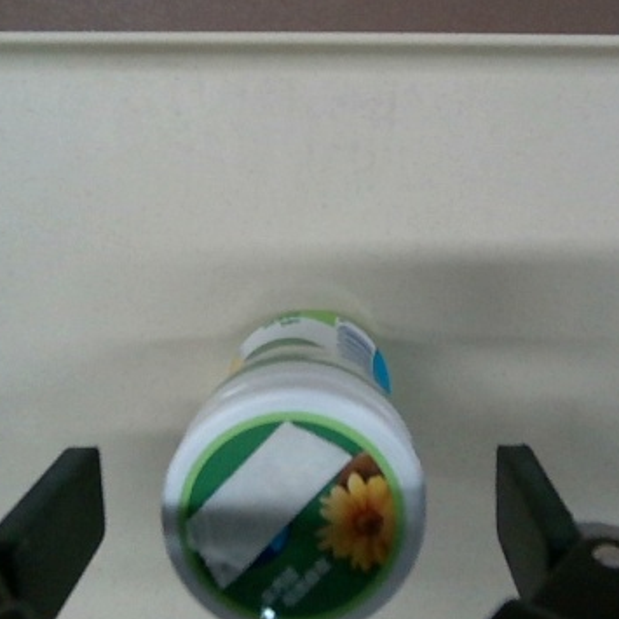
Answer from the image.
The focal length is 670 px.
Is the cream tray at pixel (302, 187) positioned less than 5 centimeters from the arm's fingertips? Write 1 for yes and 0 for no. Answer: 0
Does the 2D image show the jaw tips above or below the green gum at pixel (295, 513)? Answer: above
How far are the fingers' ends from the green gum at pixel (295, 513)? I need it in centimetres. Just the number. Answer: 2.6
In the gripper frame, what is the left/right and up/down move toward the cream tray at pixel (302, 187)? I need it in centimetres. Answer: left 0.4, up 5.6
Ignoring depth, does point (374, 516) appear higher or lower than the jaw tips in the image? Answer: lower
